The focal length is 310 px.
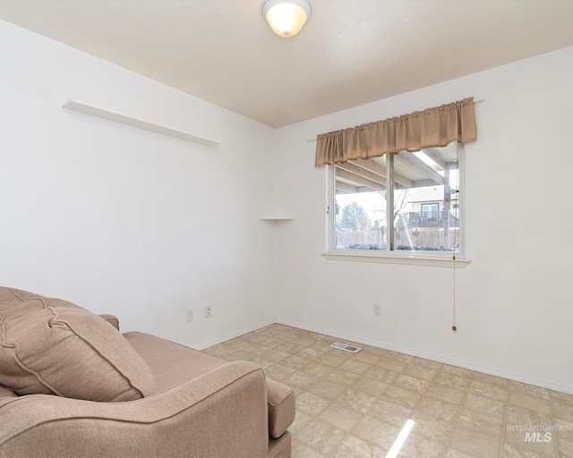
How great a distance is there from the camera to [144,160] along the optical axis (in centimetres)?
260

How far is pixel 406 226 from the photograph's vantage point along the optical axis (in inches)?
119

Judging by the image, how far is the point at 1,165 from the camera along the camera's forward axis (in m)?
1.90

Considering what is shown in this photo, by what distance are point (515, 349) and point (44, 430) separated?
2.92 metres

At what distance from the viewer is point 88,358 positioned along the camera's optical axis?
0.82 metres

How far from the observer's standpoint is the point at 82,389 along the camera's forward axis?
80 cm

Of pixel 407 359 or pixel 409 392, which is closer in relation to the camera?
pixel 409 392

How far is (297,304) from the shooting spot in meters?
3.68

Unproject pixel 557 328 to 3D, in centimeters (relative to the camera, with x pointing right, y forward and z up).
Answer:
(197, 224, -73)

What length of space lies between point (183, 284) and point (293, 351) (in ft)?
3.97

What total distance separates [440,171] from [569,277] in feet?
4.03

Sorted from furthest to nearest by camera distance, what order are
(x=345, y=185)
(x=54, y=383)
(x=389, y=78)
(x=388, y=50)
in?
(x=345, y=185) > (x=389, y=78) > (x=388, y=50) > (x=54, y=383)

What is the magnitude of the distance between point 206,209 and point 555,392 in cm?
316

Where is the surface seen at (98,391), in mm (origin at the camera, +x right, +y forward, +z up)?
(-501, 820, -432)

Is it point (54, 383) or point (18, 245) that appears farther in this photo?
point (18, 245)

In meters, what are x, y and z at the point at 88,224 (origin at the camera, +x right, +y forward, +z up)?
(-1.46, 2.28, 0.04)

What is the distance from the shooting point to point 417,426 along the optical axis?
5.96 feet

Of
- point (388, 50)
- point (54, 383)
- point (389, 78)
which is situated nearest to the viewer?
point (54, 383)

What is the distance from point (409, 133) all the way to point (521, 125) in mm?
822

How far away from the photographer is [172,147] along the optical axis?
2795 millimetres

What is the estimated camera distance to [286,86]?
9.02ft

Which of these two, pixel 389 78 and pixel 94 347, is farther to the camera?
pixel 389 78

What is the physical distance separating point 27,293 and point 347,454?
70.3 inches
